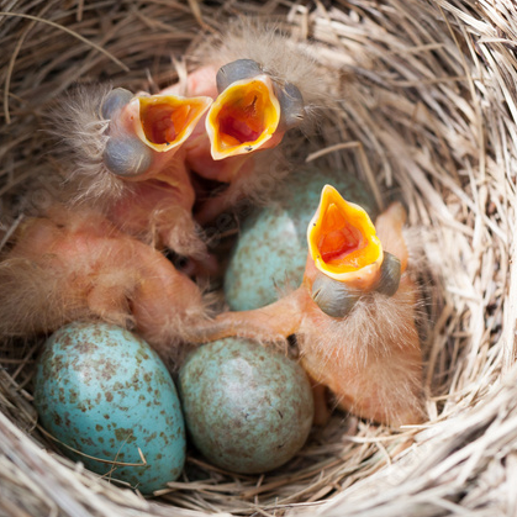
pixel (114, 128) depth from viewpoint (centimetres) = 17
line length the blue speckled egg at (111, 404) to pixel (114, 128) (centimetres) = 4
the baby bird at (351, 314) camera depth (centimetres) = 17
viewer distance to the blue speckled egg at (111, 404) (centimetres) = 16
